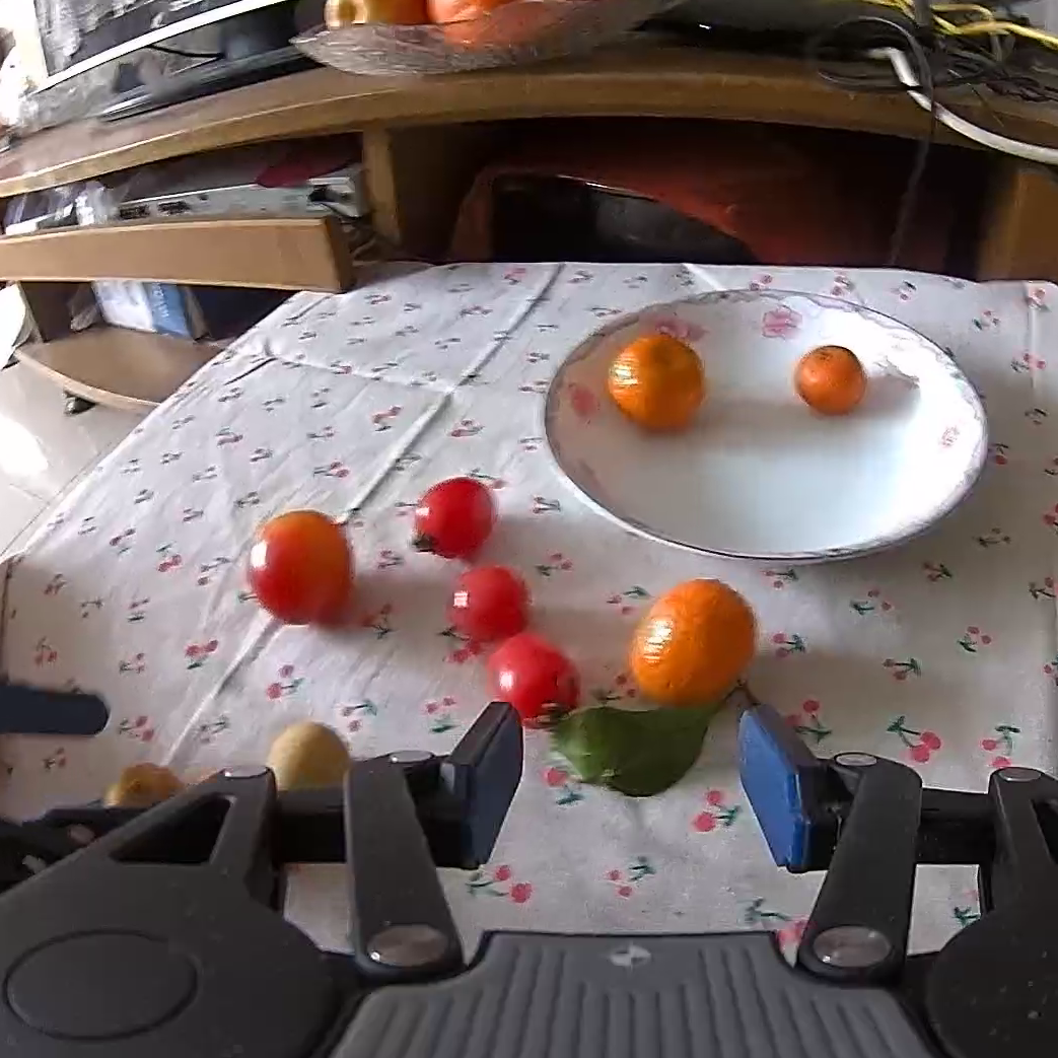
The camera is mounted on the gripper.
Which of these is tinier in real life, the white plate @ x=761, y=480 or the glossy red tomato @ x=490, y=594?
1: the glossy red tomato
2: the white plate
Answer: 1
which direction does the glossy red tomato @ x=490, y=594 need to be dragged to reach the white plate @ x=761, y=480, right or left?
1: right
2: left
Answer: 1
